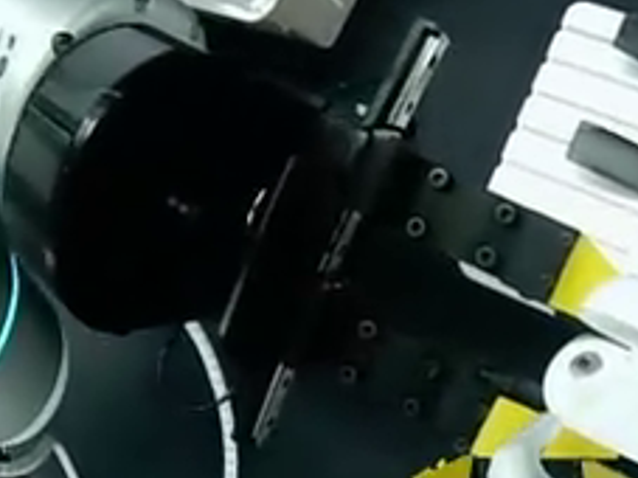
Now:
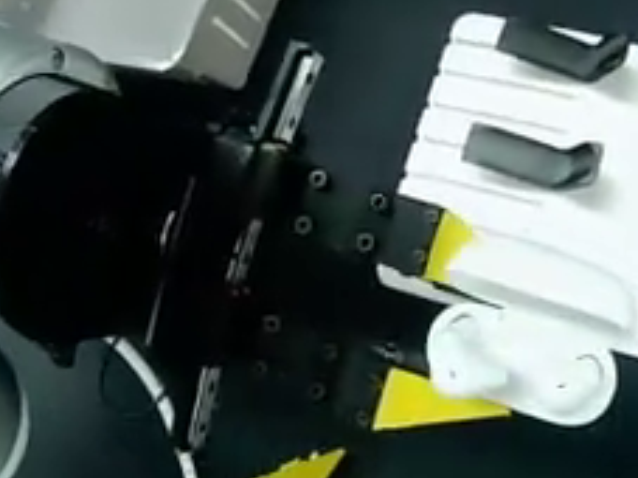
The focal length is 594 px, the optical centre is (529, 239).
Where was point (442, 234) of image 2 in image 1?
[576, 262]
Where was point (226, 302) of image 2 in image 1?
[315, 296]
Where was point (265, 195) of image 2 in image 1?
[376, 189]
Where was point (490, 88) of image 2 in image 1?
[600, 84]
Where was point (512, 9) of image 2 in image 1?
[626, 3]
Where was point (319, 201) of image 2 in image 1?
[434, 200]
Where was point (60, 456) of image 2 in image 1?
[94, 404]
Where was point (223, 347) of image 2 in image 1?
[307, 346]
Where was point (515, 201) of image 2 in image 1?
[620, 209]
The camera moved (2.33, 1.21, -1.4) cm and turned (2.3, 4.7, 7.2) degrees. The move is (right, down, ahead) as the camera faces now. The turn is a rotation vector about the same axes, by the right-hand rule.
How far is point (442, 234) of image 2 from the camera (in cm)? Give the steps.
Match in image 1: (576, 262)
Lens distortion: small
With the camera's turn undone = (576, 262) rotated by (-2.3, -4.7, -7.2) degrees = (531, 283)
Shift in x = 531 - 442 = 89 px
Pixels from centre = 531 - 529 = 2 px
Depth = (focal length * move right - pixels from centre * move ahead) / shift = (594 * 2.33 - 2 * (-1.4)) / 89 = (1384.02 - (-2.8)) / 89 = 1386.82 / 89 = 15.6 cm
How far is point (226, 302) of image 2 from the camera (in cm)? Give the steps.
Match in image 1: (315, 296)
Lens distortion: too large to triangulate
Depth by eye ~ 15.7 cm
